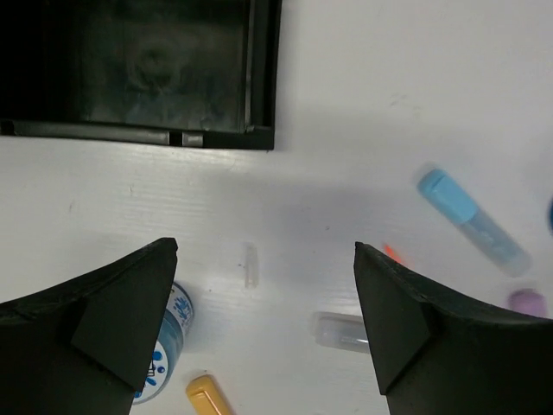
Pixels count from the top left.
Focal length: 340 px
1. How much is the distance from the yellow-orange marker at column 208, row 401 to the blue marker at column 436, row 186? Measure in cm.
26.1 centimeters
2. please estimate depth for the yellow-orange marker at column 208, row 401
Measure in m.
0.291 meters
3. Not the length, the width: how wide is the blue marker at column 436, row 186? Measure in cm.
2.3 centimeters
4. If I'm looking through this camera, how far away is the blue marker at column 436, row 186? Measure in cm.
26.2 centimeters
